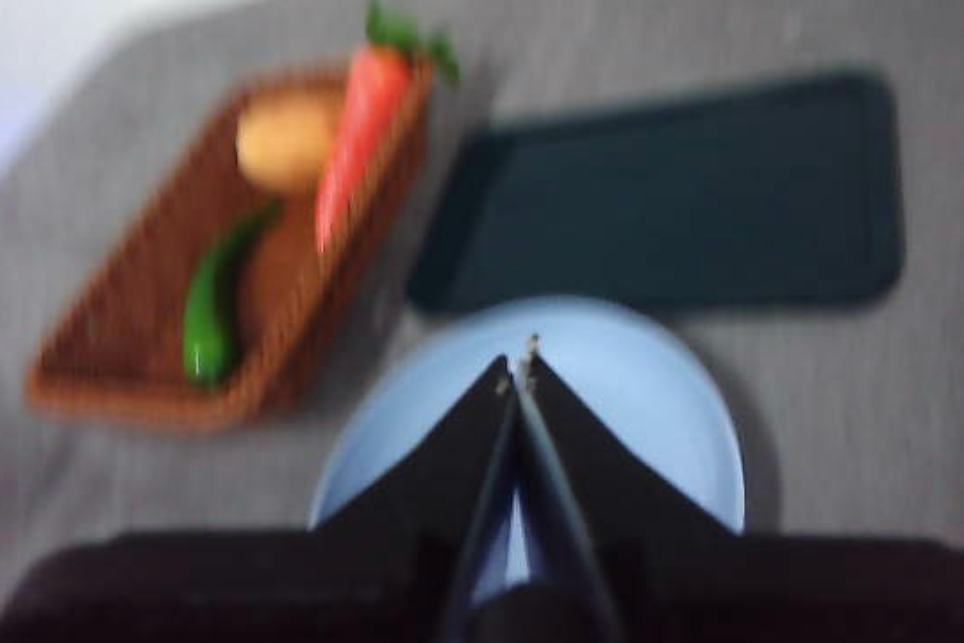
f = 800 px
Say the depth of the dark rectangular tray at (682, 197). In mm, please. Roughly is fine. 442
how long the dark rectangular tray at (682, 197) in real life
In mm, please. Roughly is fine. 270
